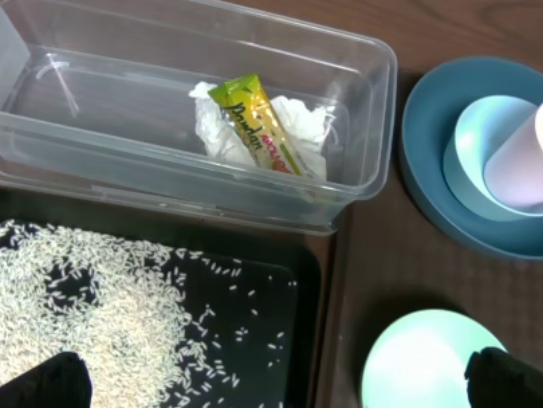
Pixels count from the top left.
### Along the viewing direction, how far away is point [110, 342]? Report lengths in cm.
32.2

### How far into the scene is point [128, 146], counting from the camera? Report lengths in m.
0.278

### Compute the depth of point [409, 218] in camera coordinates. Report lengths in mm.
394

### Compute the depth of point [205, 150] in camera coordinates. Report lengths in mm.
388

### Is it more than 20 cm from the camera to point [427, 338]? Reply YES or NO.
YES

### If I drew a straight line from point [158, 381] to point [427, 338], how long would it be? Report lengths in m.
0.207

